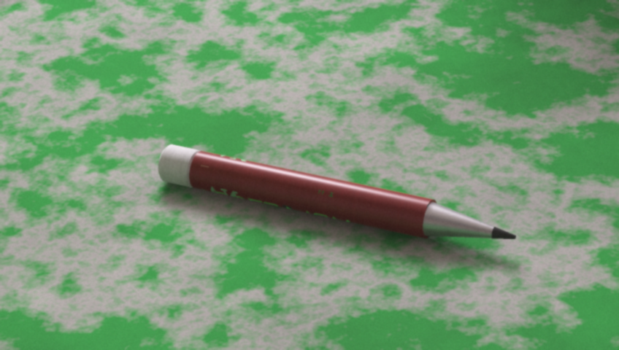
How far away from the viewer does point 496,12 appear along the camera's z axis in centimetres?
76.0

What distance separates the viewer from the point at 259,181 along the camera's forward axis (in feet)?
2.08

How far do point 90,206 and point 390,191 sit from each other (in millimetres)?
109

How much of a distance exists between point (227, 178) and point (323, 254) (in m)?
0.05

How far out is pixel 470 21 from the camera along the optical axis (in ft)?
2.48

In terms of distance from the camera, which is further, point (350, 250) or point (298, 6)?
point (298, 6)

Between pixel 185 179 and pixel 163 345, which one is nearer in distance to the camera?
pixel 163 345

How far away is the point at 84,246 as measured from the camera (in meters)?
0.62

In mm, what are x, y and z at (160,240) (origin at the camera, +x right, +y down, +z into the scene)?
(-51, 23, 624)

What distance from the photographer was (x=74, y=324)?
585 mm

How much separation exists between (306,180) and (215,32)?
149 millimetres

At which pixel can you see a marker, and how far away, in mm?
(320,195), 624 mm

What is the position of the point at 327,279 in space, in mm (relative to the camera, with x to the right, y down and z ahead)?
(6, 35, 599)

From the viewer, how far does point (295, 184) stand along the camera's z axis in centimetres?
62.8

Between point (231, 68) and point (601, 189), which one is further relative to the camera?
point (231, 68)

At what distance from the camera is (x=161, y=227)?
0.63 m

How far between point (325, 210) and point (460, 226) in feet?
0.16

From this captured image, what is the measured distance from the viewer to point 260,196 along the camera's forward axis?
2.082 ft
